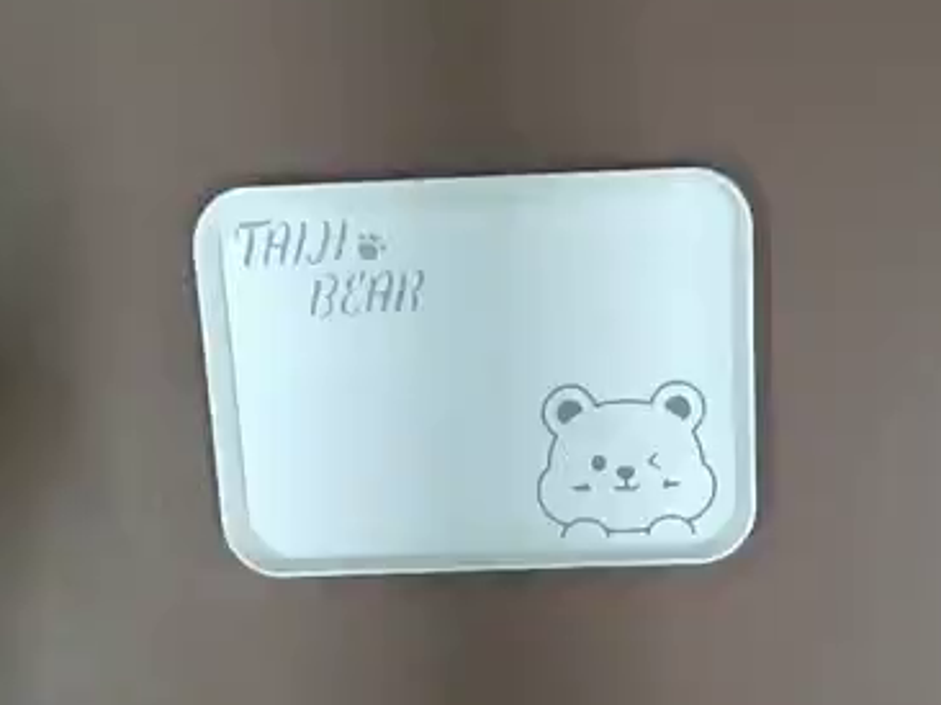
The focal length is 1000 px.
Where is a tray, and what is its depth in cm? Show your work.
Position in the image: (471, 371)
Edge pixels: (210, 385), (752, 362)
Size in pixels = √((752 − 210)² + (385 − 362)²) = 542 px
Actual size ≈ 30.8 cm
Distance = focal length × actual size / size in pixels = 1000 × 30.8 / 542 = 56.8 cm
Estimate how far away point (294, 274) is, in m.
0.56
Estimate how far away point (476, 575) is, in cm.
58.5
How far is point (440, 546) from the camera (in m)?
0.58
